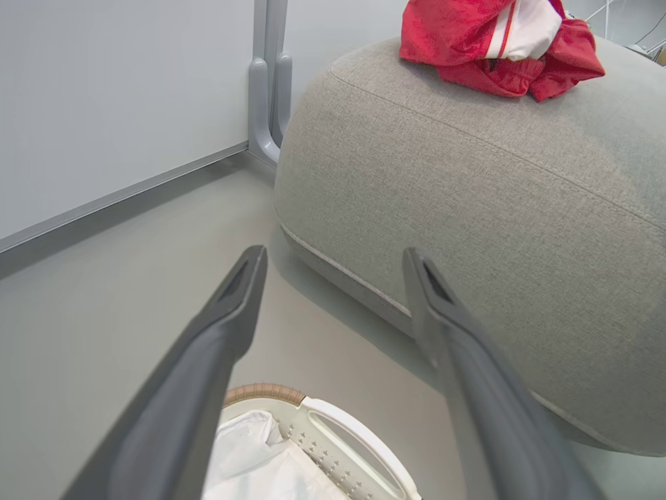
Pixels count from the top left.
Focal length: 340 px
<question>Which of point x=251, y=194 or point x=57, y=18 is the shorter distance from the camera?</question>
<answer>I'd say point x=57, y=18.</answer>
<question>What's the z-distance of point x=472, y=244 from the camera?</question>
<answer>Depth: 32.0 cm.</answer>
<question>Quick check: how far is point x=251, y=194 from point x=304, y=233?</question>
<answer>About 29.1 cm apart.</answer>
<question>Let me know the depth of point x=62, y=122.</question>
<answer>39.4 cm or so.</answer>
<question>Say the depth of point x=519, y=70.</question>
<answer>Roughly 30.3 cm.</answer>
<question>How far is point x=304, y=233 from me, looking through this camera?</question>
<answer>The depth is 44.7 cm.</answer>
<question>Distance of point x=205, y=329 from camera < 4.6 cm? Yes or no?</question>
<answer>No.</answer>
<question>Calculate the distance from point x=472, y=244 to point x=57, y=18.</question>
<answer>They're about 49.5 cm apart.</answer>
